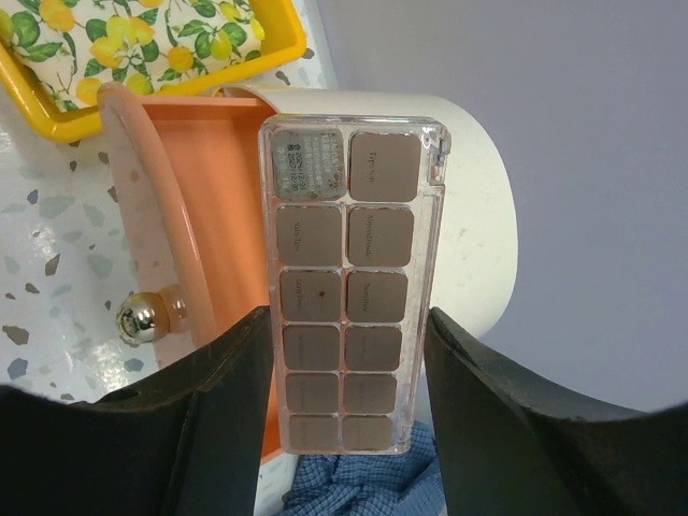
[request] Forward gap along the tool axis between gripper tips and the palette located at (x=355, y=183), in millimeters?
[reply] Approximately 10 mm.
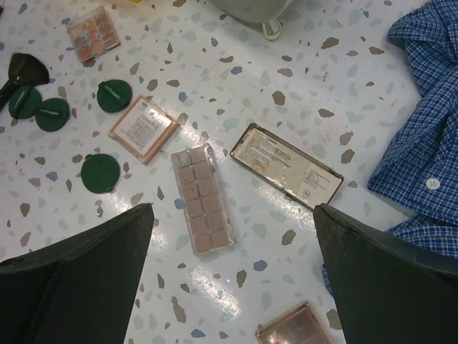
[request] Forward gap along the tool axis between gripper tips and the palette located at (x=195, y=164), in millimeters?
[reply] Approximately 152 mm.
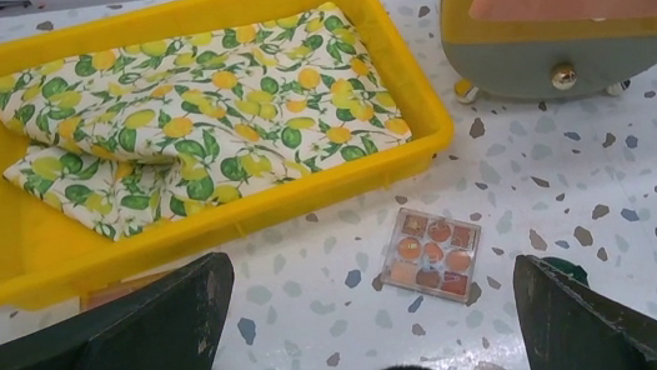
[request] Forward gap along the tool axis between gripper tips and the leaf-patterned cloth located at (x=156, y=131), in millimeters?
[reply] Approximately 199 mm.
